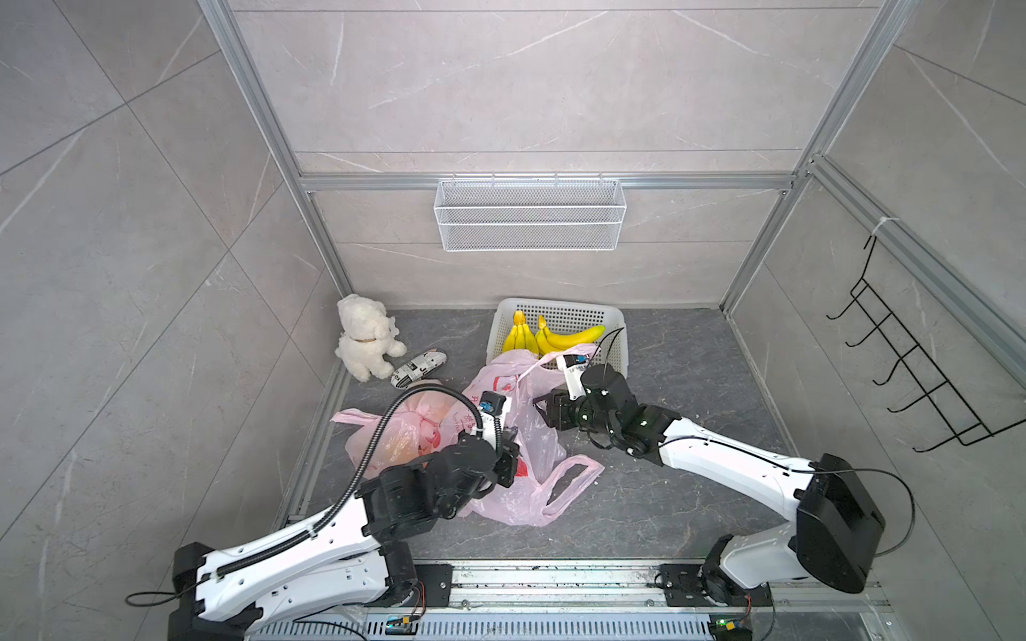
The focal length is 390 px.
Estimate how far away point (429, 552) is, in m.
0.80
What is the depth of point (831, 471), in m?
0.44
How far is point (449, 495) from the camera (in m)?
0.51
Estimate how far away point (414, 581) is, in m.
0.66
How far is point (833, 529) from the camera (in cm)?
41.3
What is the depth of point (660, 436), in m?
0.57
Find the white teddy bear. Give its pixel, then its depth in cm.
(367, 345), 99.4 cm
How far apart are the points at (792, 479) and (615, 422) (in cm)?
23.7
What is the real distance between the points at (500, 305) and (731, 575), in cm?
78.3
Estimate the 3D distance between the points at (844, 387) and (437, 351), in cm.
96.6
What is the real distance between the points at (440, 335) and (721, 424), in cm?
79.9
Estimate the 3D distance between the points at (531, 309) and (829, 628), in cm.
90.9
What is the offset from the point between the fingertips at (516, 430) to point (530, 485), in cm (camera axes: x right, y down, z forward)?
2.6, 11.0, 3.1
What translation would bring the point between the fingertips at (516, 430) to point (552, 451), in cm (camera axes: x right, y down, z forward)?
7.2, 6.2, 8.9
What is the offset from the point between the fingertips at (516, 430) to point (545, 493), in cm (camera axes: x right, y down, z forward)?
5.3, 12.1, 2.0
